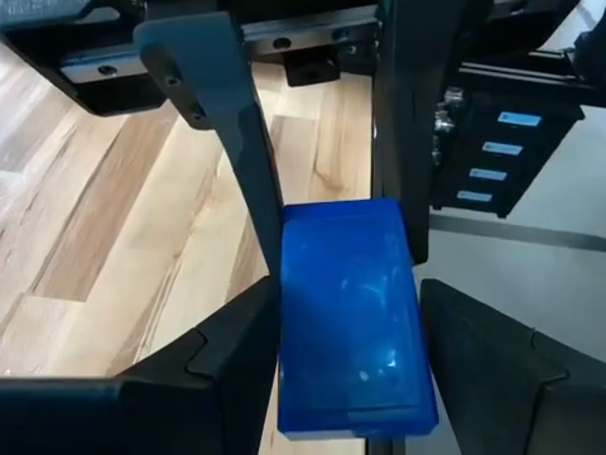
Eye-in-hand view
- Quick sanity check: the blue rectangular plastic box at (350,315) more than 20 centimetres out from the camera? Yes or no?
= no
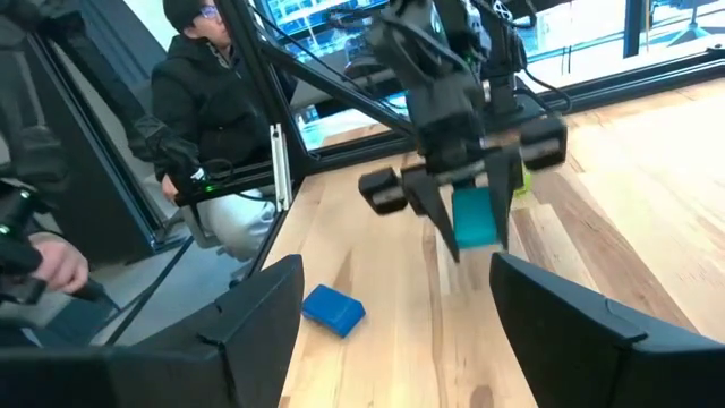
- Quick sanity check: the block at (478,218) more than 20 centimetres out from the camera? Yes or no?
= yes
